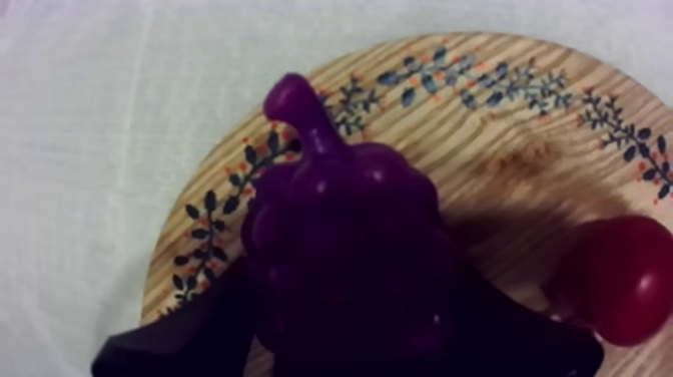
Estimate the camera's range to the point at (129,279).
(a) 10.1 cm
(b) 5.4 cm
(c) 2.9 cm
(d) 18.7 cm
d
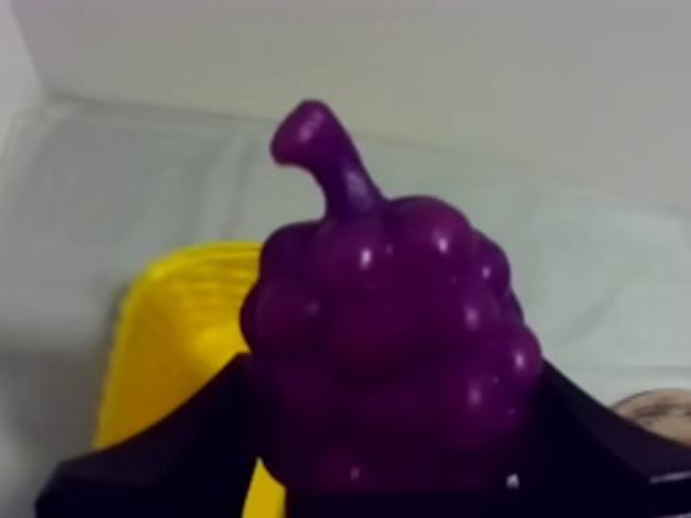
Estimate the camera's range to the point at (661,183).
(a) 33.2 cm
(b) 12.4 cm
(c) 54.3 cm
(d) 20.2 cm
c
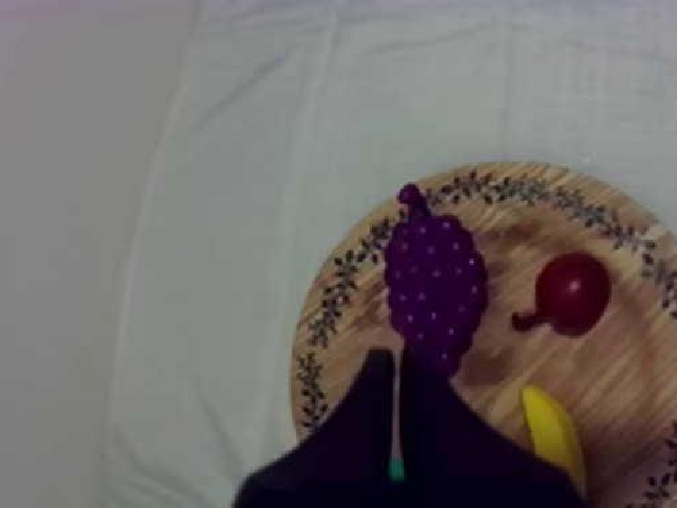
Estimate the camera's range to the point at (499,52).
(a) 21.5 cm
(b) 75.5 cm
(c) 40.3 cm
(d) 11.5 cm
c
